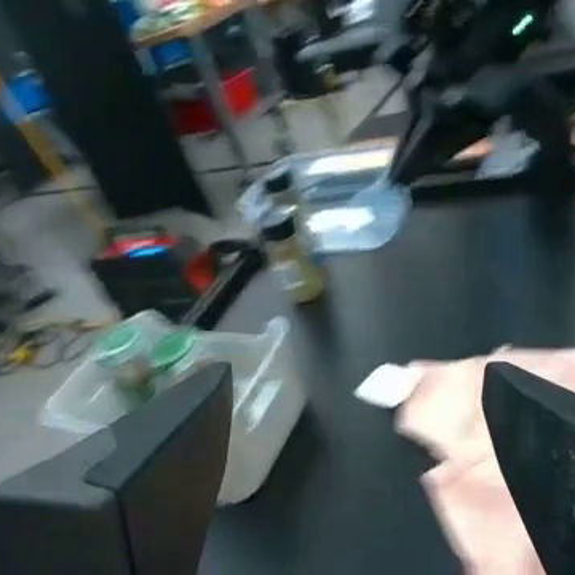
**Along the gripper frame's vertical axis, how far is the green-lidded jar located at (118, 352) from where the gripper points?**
It's 0.139 metres down in the gripper's frame.

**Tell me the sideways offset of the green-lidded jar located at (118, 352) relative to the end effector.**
Close to 0.173 metres left.

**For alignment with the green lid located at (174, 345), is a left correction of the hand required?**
yes

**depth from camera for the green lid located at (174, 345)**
Its depth is about 0.406 metres.

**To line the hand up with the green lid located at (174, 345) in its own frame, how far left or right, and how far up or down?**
Move 0.119 metres left and 0.123 metres down.

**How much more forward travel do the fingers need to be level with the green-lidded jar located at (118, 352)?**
Roughly 0.291 metres ahead of the tips.

